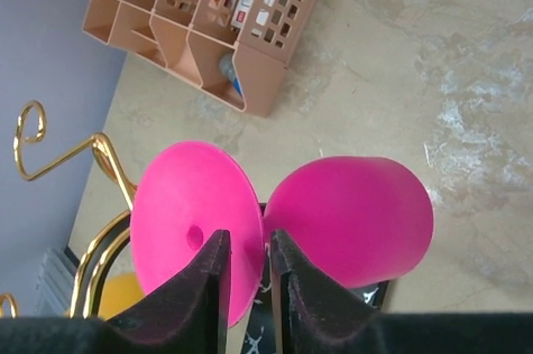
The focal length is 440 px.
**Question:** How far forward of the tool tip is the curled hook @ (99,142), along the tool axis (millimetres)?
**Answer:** 85 millimetres

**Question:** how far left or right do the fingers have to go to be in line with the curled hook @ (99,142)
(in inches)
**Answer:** 3.2 inches to the left

